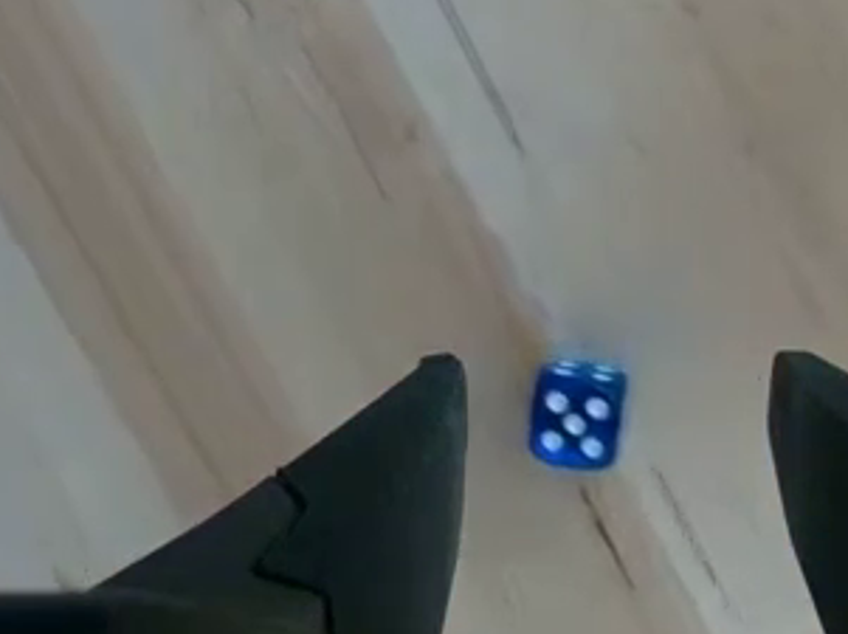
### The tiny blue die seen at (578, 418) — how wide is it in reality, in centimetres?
1.4

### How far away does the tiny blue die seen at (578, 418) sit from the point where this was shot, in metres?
0.136

